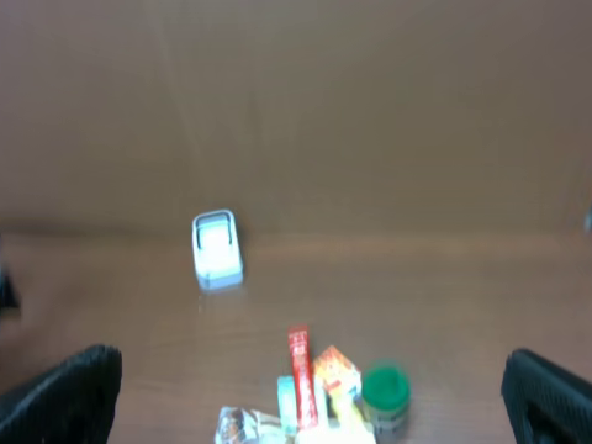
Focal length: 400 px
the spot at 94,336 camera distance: 77.9 centimeters
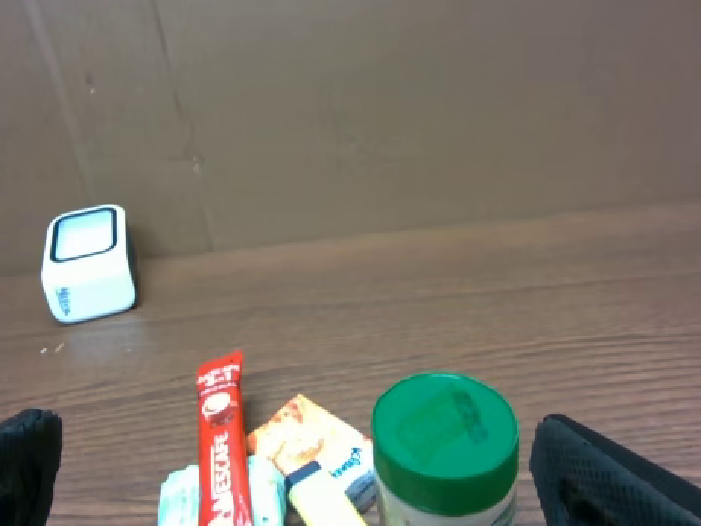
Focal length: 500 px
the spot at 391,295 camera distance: 48.7 centimeters
